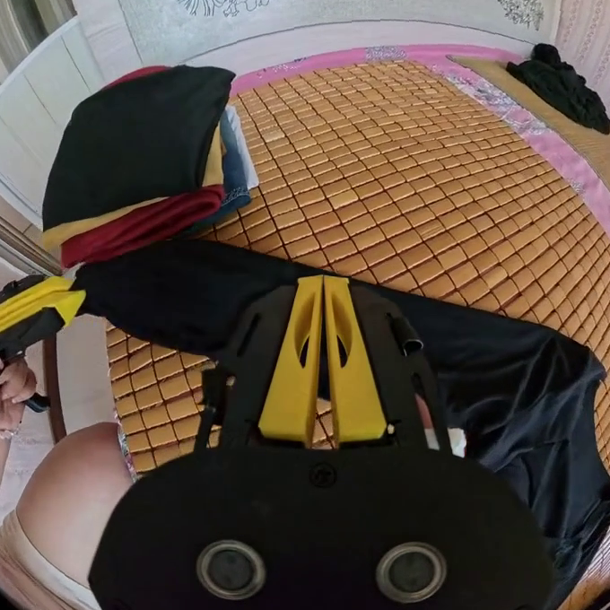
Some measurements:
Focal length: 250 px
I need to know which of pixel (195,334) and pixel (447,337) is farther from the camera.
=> pixel (195,334)
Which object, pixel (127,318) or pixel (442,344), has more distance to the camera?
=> pixel (127,318)
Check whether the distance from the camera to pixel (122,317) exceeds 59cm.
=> no
